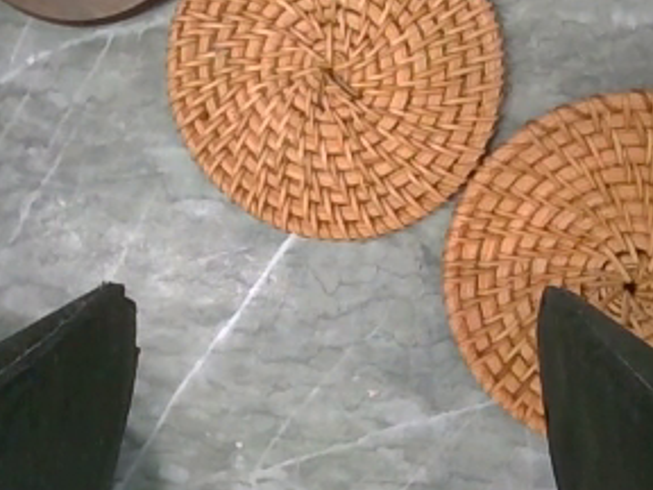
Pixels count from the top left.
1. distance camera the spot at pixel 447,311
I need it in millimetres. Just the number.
264
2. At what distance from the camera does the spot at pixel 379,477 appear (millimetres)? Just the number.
285
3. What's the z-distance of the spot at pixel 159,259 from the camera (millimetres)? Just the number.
284
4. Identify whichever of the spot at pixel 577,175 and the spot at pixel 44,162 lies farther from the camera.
spot at pixel 44,162
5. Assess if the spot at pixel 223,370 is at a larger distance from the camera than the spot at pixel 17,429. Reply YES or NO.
YES
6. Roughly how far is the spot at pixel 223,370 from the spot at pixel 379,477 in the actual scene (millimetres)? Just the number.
60
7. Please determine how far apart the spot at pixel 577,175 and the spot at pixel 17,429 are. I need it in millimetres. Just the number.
184
